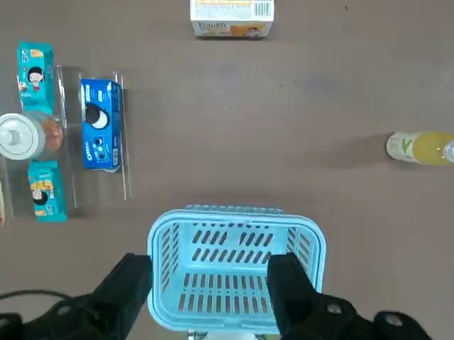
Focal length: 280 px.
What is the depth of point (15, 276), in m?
0.69
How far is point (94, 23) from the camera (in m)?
0.59
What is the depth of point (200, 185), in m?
0.66
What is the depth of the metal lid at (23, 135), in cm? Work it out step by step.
Real span ≈ 7.8 cm
Opposite edges: (23, 114), (23, 160)
Span in pixels = 160 - 114 = 46 px
Distance from the camera = focal length × real span / span in pixels = 280 × 7.8 / 46 = 47.5 cm
